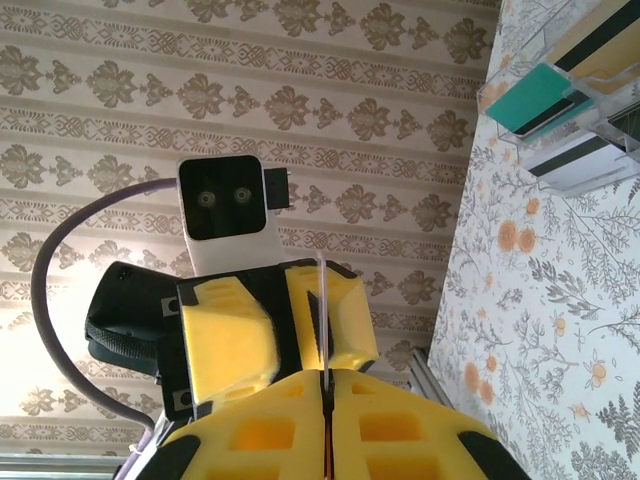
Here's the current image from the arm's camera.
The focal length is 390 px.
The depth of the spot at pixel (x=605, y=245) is 338 mm.
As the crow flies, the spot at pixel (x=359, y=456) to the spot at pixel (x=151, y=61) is 674 mm.
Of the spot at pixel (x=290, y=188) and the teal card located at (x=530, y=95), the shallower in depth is the teal card located at (x=530, y=95).
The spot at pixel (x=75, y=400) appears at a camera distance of 727 mm.
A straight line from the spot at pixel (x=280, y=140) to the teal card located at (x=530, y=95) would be 394 mm long.
